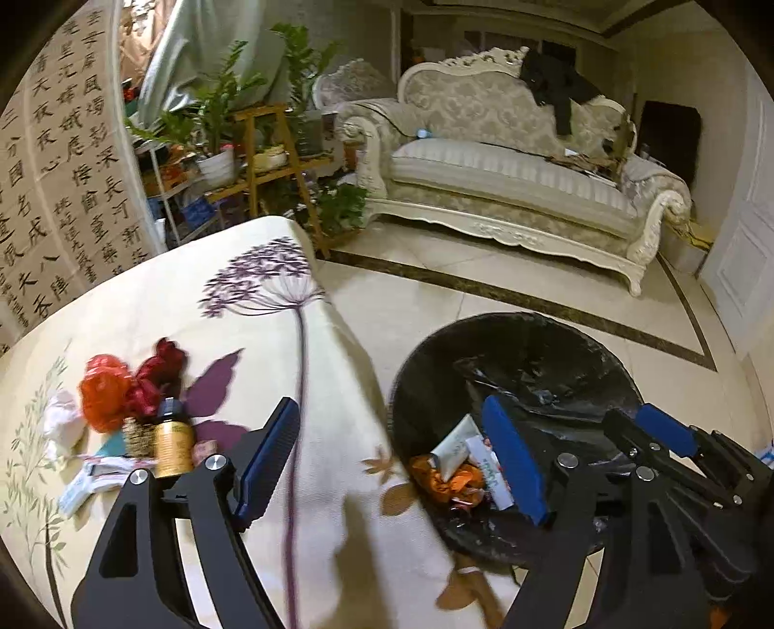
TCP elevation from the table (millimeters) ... 30
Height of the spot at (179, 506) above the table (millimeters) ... 72
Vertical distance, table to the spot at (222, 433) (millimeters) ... 0
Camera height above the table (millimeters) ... 147
